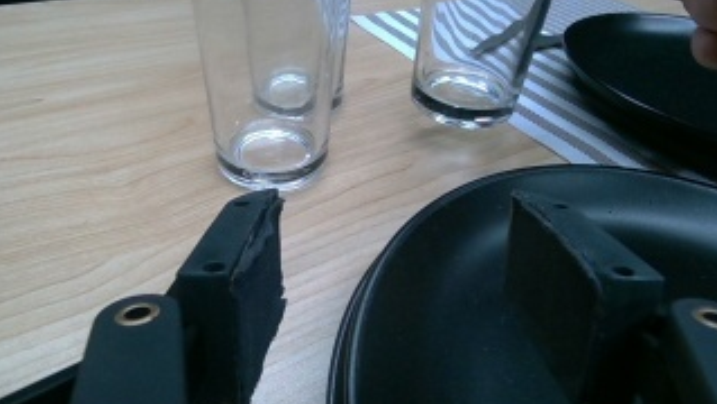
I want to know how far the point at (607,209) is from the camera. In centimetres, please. Seen from the camera, the point at (607,209) lies at a depth of 20.9 centimetres.
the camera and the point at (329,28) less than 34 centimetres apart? Yes.
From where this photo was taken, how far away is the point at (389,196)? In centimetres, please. Along the camera's viewing axis, the point at (389,196) is 24.4 centimetres out.
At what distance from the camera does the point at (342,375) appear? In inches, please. The point at (342,375) has a depth from the camera of 5.1 inches.
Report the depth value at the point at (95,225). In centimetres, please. The camera sees the point at (95,225) at a depth of 21.2 centimetres.
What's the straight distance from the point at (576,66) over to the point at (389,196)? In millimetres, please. Measured in 3D, the distance from the point at (576,66) to the point at (389,196) is 168 millimetres.
